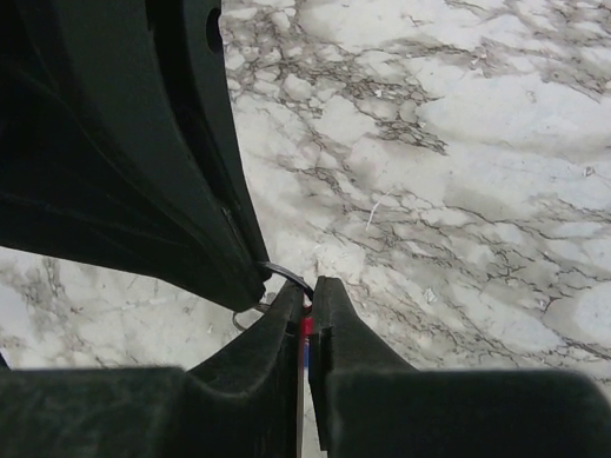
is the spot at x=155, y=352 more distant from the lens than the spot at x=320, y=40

No.

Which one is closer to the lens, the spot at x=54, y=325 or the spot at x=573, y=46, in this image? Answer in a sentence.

Of the spot at x=54, y=325 and the spot at x=573, y=46, the shallower in depth is the spot at x=573, y=46.

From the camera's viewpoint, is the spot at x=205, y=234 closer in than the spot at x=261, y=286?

Yes.

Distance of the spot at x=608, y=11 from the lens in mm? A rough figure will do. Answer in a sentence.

The distance from the camera to the spot at x=608, y=11 is 367 mm.

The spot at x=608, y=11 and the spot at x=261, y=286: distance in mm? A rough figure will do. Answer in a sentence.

Going straight from the spot at x=608, y=11 to the spot at x=261, y=286 covers 400 mm.

